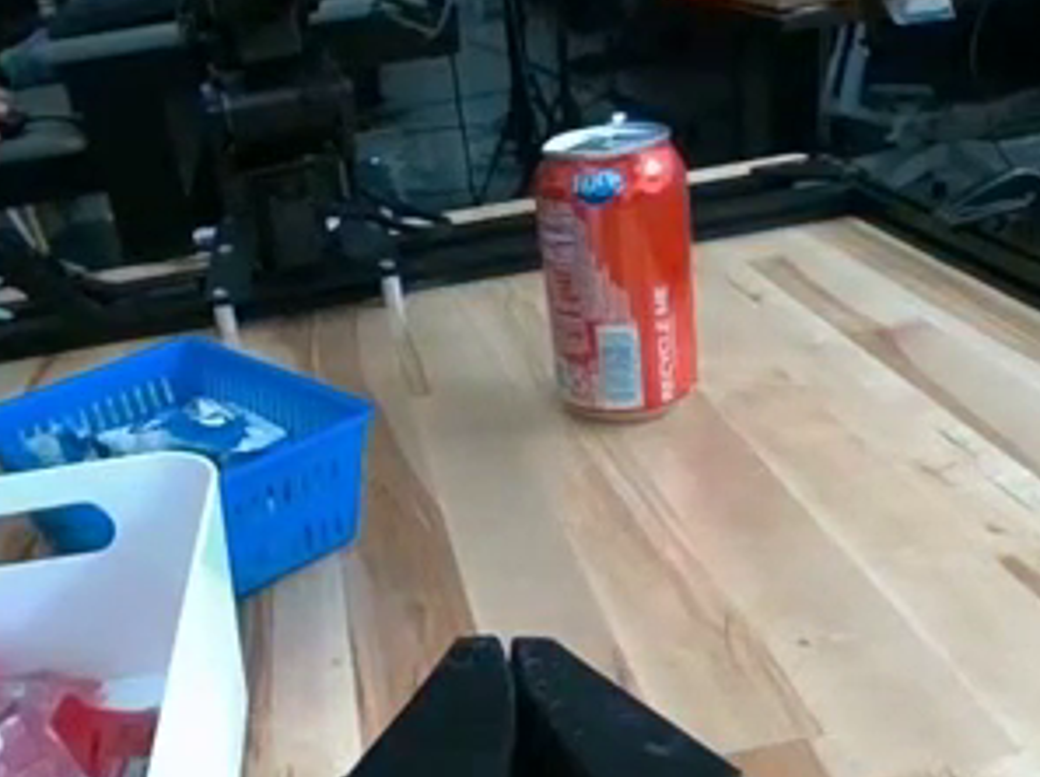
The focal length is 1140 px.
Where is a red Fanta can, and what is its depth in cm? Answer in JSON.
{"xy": [611, 176], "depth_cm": 46.9}
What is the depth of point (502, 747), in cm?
8.0
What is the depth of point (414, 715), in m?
0.087
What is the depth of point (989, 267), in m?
0.621
